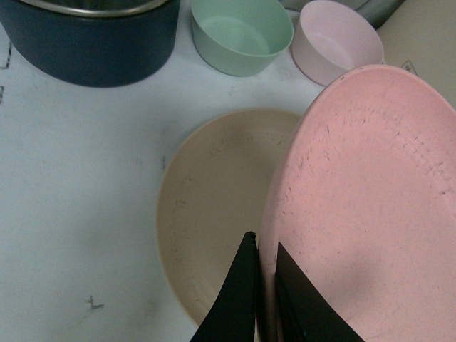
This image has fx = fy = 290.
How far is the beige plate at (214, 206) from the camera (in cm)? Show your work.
Physical span ≈ 17.1 cm
Edges: (175, 296), (245, 110)
Span in the image = √((245 - 175)² + (296 - 110)²) = 199 px
Depth = focal length · physical span / span in the image = 290 · 17.1 / 199 = 24.9 cm
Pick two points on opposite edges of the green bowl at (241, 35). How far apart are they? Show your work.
Physical span ≈ 10.8 cm
Edges: (193, 38), (292, 38)
Span in the image = 292 - 193 = 99 px
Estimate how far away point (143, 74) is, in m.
0.28
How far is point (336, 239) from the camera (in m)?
0.14
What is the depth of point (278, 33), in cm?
33.2
